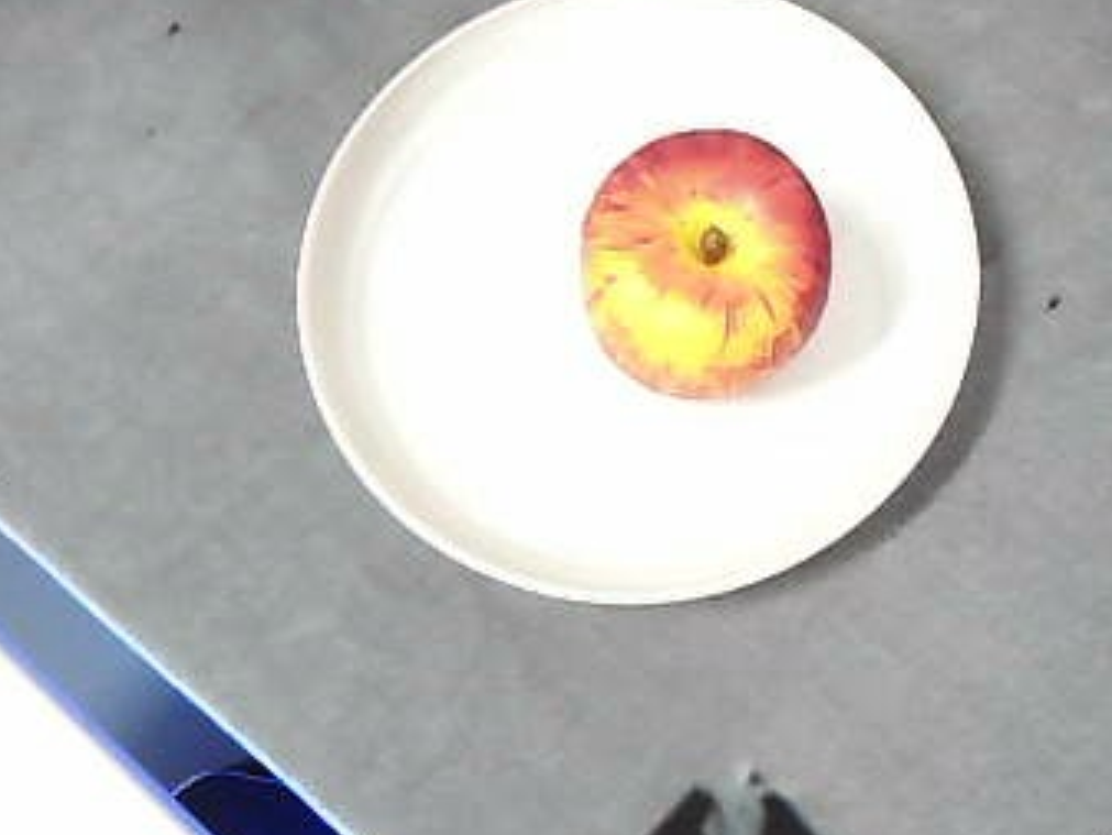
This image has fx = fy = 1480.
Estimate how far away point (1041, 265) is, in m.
0.46
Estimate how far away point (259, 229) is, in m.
0.47
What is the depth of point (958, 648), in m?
0.43
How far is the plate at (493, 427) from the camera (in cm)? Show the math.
Physical size ≈ 20.5 cm
Opposite edges: (298, 290), (981, 290)
Size in pixels = 981 - 298 = 683 px
Depth = focal length * physical size / size in pixels = 1480 * 20.5 / 683 = 44.4 cm
